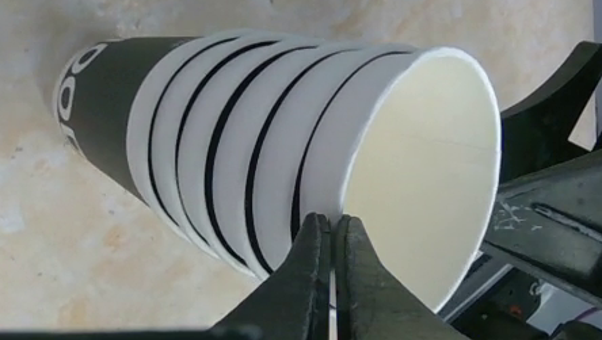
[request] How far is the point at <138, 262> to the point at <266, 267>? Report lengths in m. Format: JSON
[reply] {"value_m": 0.203}
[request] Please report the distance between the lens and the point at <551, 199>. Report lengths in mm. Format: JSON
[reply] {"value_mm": 215}
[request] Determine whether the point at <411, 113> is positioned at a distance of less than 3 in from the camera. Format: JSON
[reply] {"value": false}
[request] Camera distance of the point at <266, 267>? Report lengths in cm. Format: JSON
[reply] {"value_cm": 17.1}
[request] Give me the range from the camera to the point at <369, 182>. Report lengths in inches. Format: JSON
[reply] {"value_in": 8.5}
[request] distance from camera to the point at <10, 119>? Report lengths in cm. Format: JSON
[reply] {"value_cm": 29.3}
